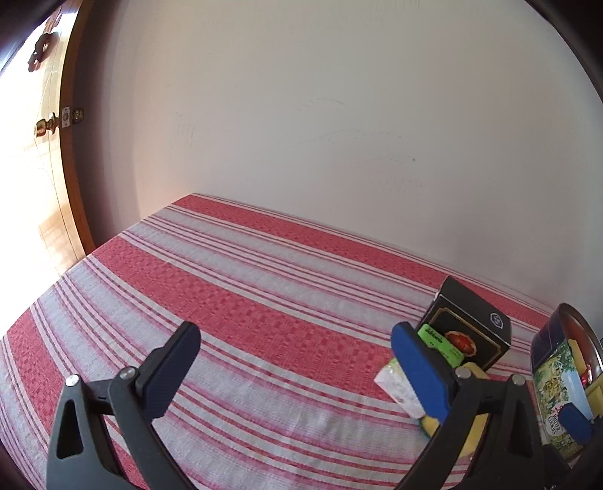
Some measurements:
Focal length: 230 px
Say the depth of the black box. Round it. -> Roughly 14 cm.
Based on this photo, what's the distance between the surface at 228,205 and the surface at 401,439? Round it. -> Roughly 40 cm.
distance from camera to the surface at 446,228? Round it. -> Roughly 30 cm.
